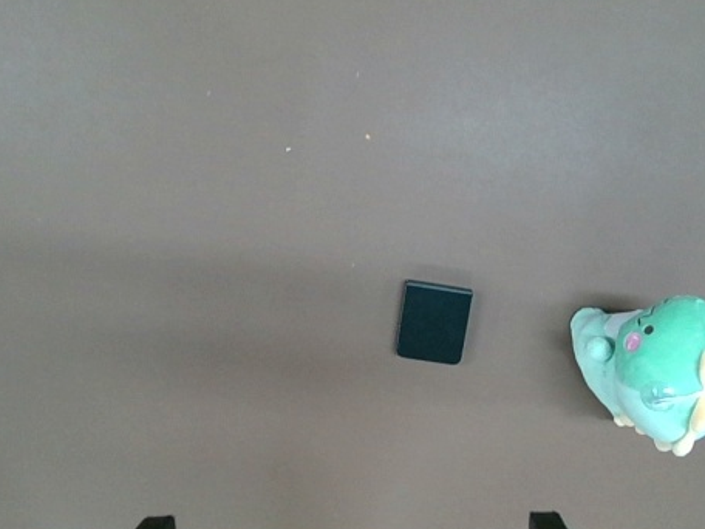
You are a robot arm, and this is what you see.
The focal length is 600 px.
The spot at 596,221 to the spot at 232,308, how far? Report lengths in cm. No need to be exact. Say it as you would aloud.
Forty centimetres
what is distance of the spot at 280,2 to the camera
Report lengths in cm. No need to be exact. Say it as you would aloud.
Sixty-two centimetres
Can you tell how far the spot at 517,368 is from the camera? Report lengths in cm. No need to be exact. Say it as you would aloud.
Sixty-four centimetres
Let me know the depth of the spot at 313,51. Report lengths in cm. No need to be exact. Say it as you would aloud.
Sixty-two centimetres
